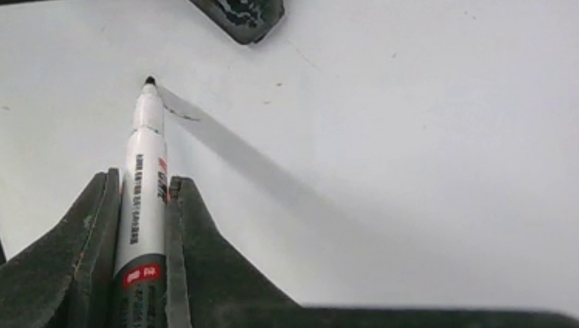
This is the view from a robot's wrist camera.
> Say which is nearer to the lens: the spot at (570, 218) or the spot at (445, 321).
The spot at (445, 321) sits closer.
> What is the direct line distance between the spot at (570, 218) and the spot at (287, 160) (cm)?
It's about 8.0 cm.
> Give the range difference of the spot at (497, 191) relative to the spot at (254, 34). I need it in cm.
It's 3.0 cm deeper.
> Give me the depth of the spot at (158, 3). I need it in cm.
Its depth is about 18.0 cm.
